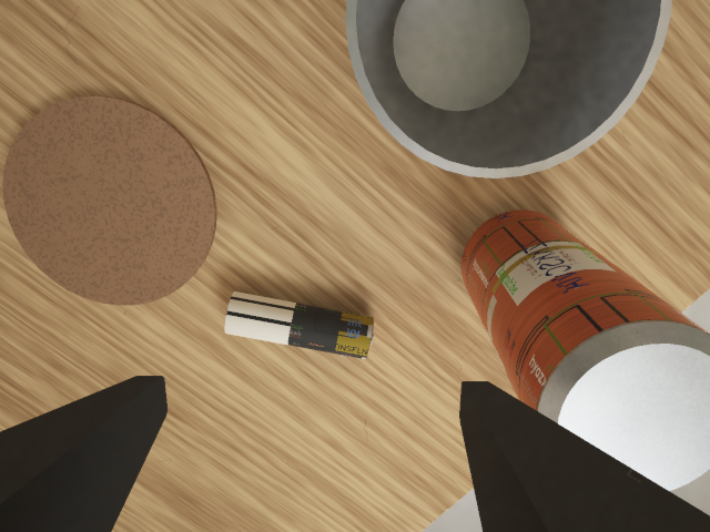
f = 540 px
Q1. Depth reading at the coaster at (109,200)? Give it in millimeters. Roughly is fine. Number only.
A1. 256

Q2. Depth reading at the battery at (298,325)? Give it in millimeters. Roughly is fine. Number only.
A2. 256

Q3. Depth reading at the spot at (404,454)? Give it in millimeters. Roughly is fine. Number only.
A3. 301

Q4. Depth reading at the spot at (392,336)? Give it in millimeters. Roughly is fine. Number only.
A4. 278

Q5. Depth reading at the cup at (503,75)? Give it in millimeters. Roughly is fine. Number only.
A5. 233

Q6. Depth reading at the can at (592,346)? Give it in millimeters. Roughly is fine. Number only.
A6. 133

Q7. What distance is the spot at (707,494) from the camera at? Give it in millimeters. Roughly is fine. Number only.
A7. 1109

